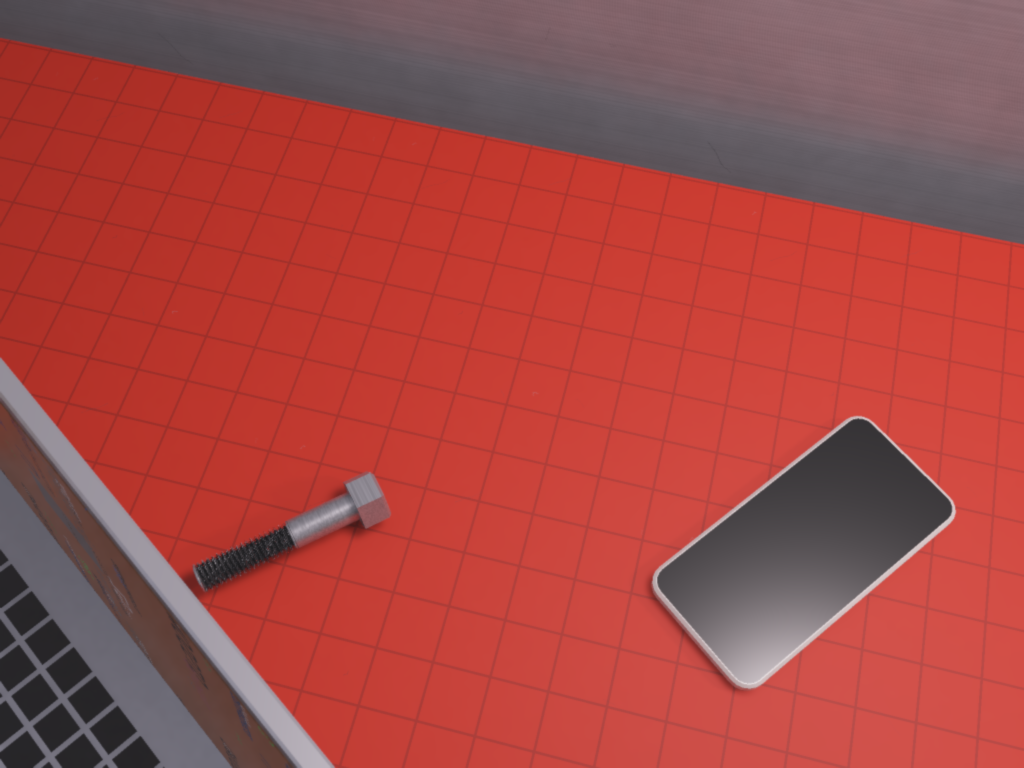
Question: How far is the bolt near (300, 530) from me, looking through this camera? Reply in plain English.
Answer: 586 millimeters.

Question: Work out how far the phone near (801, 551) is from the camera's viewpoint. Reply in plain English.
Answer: 594 millimeters or so.

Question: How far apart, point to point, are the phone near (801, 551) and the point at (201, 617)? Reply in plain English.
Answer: roughly 340 millimeters

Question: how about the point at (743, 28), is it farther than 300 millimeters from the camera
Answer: yes

